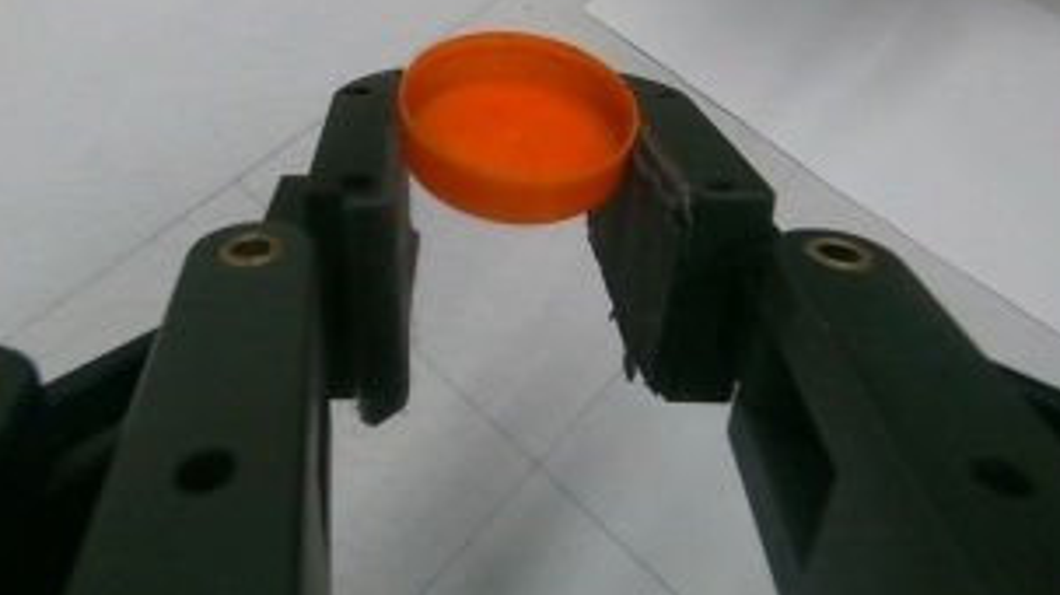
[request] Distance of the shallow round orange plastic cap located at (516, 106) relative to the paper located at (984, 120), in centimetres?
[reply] 15.5 centimetres
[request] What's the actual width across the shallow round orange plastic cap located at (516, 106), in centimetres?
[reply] 3.2 centimetres
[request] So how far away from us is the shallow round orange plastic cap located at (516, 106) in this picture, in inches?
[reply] 4.3 inches
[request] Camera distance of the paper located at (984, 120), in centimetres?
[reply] 19.5 centimetres
